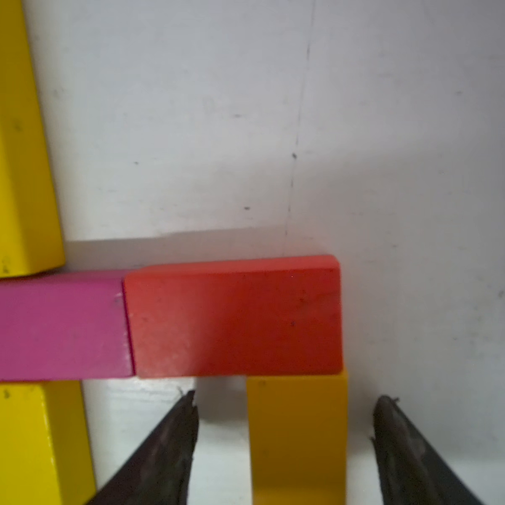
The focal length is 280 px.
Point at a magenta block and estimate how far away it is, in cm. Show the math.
Pixel: (44, 327)
Opposite edges: (28, 277), (33, 380)
Span in pixels = √((33 - 28)² + (380 - 277)²) = 103 px
Real span ≈ 3.0 cm
Distance = focal length × real span / span in pixels = 280 × 3.0 / 103 = 8.2 cm
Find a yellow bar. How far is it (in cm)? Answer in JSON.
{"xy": [24, 419], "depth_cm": 8.9}
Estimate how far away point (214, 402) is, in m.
0.102
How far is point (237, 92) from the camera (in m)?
0.083
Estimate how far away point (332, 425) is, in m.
0.082
